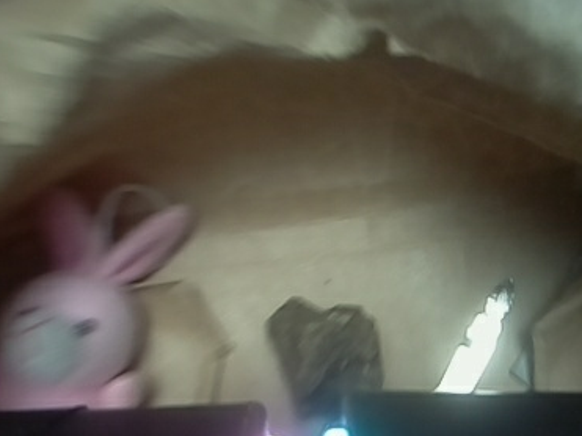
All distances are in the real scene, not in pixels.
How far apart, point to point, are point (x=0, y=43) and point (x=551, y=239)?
About 6.2 inches
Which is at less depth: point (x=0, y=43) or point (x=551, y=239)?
Point (x=0, y=43)
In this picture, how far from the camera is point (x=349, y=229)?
About 6.6 inches
